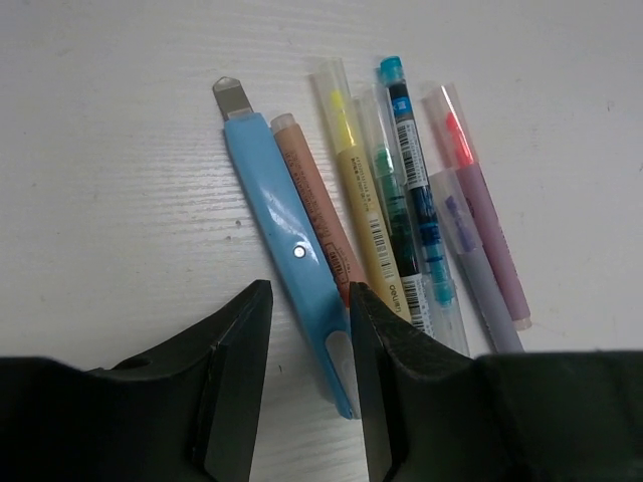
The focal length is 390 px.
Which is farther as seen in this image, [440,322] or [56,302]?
[440,322]

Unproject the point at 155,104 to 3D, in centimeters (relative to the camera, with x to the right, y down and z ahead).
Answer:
(-6.4, -5.4, 14.8)

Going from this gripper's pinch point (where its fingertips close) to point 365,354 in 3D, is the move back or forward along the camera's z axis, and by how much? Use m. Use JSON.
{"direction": "back", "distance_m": 0.048}

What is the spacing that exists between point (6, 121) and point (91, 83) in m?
0.030

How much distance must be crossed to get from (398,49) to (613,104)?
0.142 meters

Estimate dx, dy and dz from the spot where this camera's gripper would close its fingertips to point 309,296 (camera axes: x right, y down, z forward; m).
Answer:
(0.000, 0.003, 0.001)

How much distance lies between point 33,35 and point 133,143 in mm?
48

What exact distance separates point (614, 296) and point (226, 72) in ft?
0.750

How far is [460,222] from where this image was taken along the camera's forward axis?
177 millimetres

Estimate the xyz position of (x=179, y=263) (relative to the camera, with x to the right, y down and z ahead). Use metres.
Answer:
(-0.054, 0.006, 0.145)

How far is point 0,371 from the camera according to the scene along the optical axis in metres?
0.034

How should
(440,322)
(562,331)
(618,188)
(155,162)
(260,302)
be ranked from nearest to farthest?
1. (260,302)
2. (155,162)
3. (440,322)
4. (562,331)
5. (618,188)

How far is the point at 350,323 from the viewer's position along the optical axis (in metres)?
0.147

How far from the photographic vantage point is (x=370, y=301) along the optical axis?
0.118 meters

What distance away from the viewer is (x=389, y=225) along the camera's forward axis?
0.557ft

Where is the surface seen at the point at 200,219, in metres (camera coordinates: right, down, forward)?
(-0.047, -0.010, 0.149)

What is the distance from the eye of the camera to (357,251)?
0.166 meters

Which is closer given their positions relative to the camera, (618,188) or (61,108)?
(61,108)

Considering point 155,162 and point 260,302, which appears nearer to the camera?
point 260,302

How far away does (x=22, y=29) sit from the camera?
0.136m

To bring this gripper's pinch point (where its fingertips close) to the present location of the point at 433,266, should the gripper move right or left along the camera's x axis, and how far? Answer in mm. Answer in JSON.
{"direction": "right", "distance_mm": 53}

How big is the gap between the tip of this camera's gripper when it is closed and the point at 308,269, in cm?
0.8

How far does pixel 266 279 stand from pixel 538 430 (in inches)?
5.14

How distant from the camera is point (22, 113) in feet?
0.438

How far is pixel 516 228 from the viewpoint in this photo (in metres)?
0.196

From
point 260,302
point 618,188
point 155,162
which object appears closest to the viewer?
point 260,302

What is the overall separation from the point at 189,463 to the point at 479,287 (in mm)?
147
